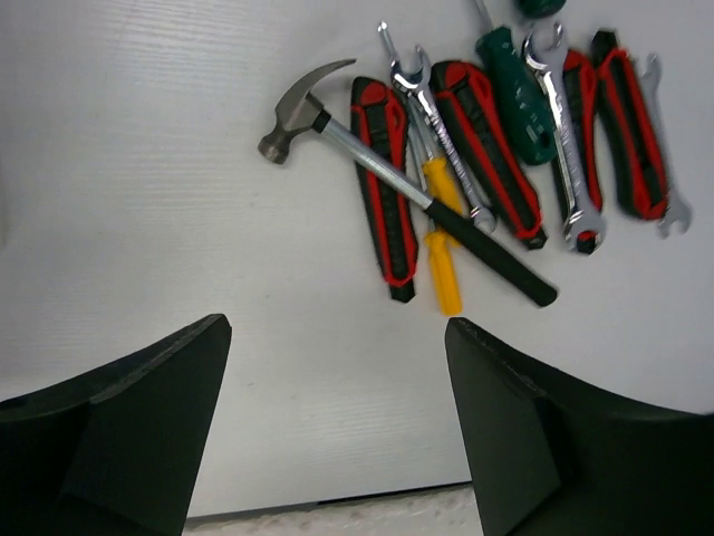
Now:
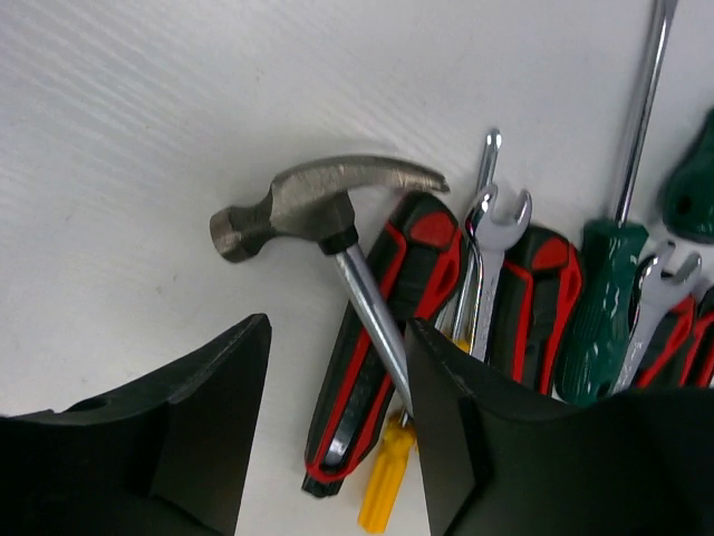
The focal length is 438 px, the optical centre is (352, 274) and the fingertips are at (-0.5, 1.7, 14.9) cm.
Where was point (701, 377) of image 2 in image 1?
[633, 99]
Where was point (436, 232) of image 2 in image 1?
[376, 94]
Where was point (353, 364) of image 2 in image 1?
[374, 199]
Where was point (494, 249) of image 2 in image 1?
[419, 89]
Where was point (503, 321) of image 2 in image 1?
[453, 129]
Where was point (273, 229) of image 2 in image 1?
[288, 133]
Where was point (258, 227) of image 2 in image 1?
[281, 136]
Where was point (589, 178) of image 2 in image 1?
[457, 18]
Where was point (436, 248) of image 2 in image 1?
[379, 103]
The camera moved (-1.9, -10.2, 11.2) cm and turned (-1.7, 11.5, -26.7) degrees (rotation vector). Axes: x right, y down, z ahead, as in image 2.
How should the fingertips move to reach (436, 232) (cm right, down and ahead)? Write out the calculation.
Match in image 1: (376, 94)
Lens distortion: small
Corrected for the turn = (376, 94) rotated by (1.7, -11.5, 26.7) degrees = (373, 91)
Disparity in y = 91 - 232 = -141 px
Pixels from centre = 91 - 274 = -183 px
Depth = (focal length × move down - pixels from centre × move ahead) / disparity = (438 × (-10.2) - (-183) × 11.2) / (-141) = (-4467.6 - (-2049.6)) / (-141) = -2418 / (-141) = 17.1 cm
Right of the camera = (x - centre x) × depth / focal length = (436 - 352) × 17.1 / 438 = 3.3 cm
Down from the camera = (y - centre y) × depth / focal length = (232 - 274) × 17.1 / 438 = -1.6 cm
Offset = (right, down, depth) - fingertips = (3.3, -1.6, 17.1) - (-0.5, 1.7, 14.9) = (3.8, -3.3, 2.2) cm
Between the fingers? no
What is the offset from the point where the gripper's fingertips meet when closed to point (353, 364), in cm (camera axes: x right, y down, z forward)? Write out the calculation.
Match in image 1: (374, 199)
Lens distortion: small
Corrected for the turn = (374, 199) rotated by (1.7, -11.5, 26.7) degrees = (323, 184)
Disparity in y = 184 - 364 = -180 px
Pixels from centre = 184 - 274 = -90 px
Depth = (focal length × move down - pixels from centre × move ahead) / disparity = (438 × (-10.2) - (-90) × 11.2) / (-180) = (-4467.6 - (-1008)) / (-180) = -3459.6 / (-180) = 19.2 cm
Right of the camera = (x - centre x) × depth / focal length = (353 - 352) × 19.2 / 438 = 0.0 cm
Down from the camera = (y - centre y) × depth / focal length = (364 - 274) × 19.2 / 438 = 3.9 cm
Offset = (right, down, depth) - fingertips = (0.0, 3.9, 19.2) - (-0.5, 1.7, 14.9) = (0.5, 2.2, 4.3) cm
Between the fingers? no
